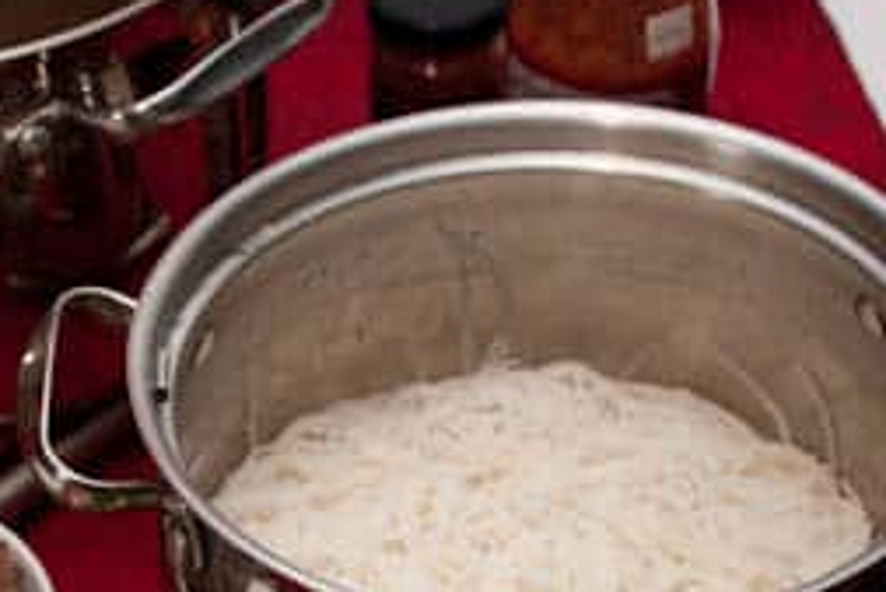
Quick one: depth of the rice noodle seen at (544, 502) in cm? 113.2 centimetres.
